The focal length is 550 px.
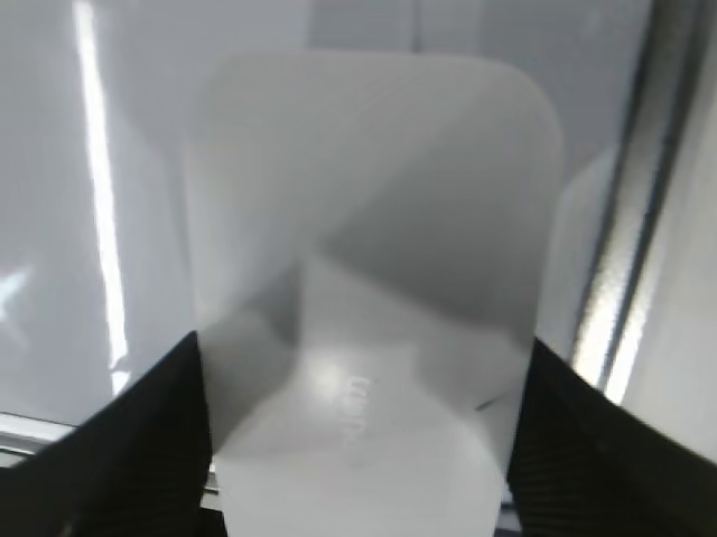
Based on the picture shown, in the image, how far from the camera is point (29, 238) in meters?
0.19

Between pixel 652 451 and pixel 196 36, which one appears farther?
pixel 196 36

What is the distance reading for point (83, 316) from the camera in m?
0.20

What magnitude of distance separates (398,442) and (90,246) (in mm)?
131

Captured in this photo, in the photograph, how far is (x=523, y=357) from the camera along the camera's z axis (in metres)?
0.10

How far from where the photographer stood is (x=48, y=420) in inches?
8.83

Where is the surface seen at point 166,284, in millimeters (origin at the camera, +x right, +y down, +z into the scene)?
(-66, 13, 188)

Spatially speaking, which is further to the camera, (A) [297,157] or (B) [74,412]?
(B) [74,412]

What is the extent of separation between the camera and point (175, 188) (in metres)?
0.17

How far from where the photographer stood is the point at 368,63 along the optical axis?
0.278 feet

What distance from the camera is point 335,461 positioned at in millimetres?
111

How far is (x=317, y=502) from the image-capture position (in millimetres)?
118

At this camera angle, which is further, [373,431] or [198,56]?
[198,56]

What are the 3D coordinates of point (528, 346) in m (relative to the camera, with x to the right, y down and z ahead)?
(0.029, 0.017, 0.097)

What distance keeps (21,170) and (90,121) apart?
0.03 m

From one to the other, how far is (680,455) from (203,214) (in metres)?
0.08

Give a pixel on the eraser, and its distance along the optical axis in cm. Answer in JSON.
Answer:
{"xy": [370, 269], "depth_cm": 9.4}
